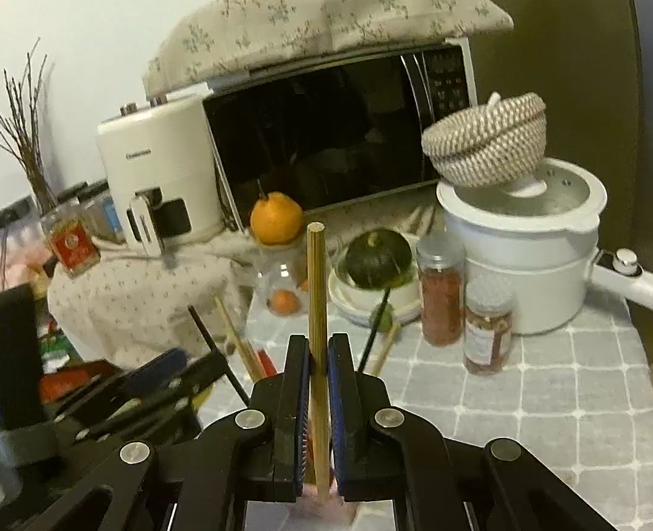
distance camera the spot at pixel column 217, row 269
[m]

Around 0.680 meters.

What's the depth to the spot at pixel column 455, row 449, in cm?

Around 7.2 centimeters.

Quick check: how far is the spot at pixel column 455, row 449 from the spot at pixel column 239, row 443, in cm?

Around 4.7 centimeters.

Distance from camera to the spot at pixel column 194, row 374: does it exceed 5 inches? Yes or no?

Yes.

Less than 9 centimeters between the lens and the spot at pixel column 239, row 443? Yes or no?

Yes.

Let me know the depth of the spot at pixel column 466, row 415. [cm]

Around 38.5 centimeters.

